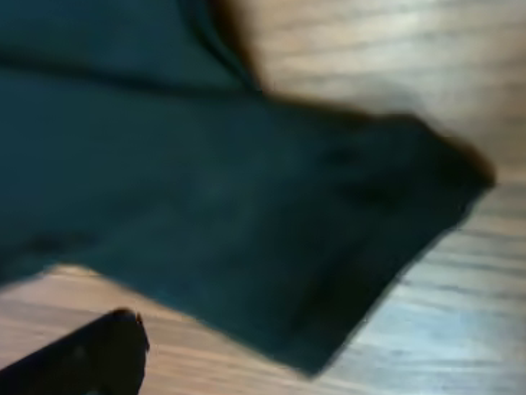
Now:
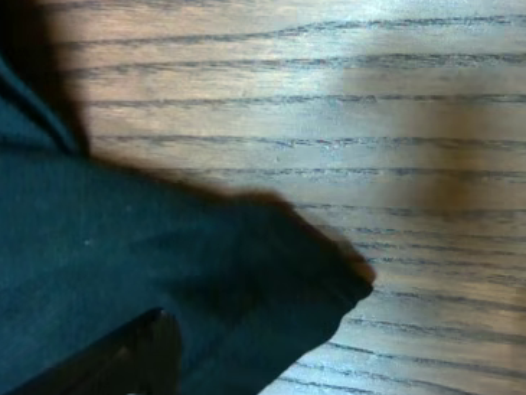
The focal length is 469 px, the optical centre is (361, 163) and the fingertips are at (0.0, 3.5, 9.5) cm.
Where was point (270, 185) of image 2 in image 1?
[405, 103]
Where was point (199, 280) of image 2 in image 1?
[358, 183]
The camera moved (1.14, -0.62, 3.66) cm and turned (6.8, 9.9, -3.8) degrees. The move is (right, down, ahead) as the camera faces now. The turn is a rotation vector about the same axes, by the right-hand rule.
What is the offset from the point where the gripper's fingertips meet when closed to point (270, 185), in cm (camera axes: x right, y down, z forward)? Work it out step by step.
In image 1: (405, 103)
Lens distortion: small
With the camera's turn undone = (405, 103) rotated by (-6.8, -9.9, 3.8) degrees = (326, 159)
Parallax in x = 326 - 270 = 56 px
Pixels from centre = 326 - 361 = -35 px
Depth = (focal length * move right - pixels from centre * move ahead) / parallax = (469 * 1.14 - (-35) * 3.66) / 56 = (534.66 - (-128.1)) / 56 = 662.76 / 56 = 11.8 cm
Right of the camera = (x - centre x) * depth / focal length = (270 - 361) * 11.8 / 469 = -2.3 cm
Down from the camera = (y - centre y) * depth / focal length = (185 - 163) * 11.8 / 469 = 0.6 cm
Offset = (right, down, depth) - fingertips = (-2.3, 0.6, 11.8) - (0.0, 3.5, 9.5) = (-2.3, -2.9, 2.3) cm
Is that point where the fingertips would close? no
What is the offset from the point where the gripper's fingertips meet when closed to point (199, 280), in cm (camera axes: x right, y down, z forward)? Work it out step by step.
In image 1: (358, 183)
Lens distortion: small
With the camera's turn undone = (358, 183) rotated by (-6.8, -9.9, 3.8) degrees = (272, 237)
Parallax in x = 272 - 199 = 73 px
Pixels from centre = 272 - 361 = -89 px
Depth = (focal length * move right - pixels from centre * move ahead) / parallax = (469 * 1.14 - (-89) * 3.66) / 73 = (534.66 - (-325.74)) / 73 = 860.4 / 73 = 11.8 cm
Right of the camera = (x - centre x) * depth / focal length = (199 - 361) * 11.8 / 469 = -4.1 cm
Down from the camera = (y - centre y) * depth / focal length = (280 - 163) * 11.8 / 469 = 2.9 cm
Offset = (right, down, depth) - fingertips = (-4.1, 2.9, 11.8) - (0.0, 3.5, 9.5) = (-4.1, -0.6, 2.3) cm
Is that point where the fingertips would close? no
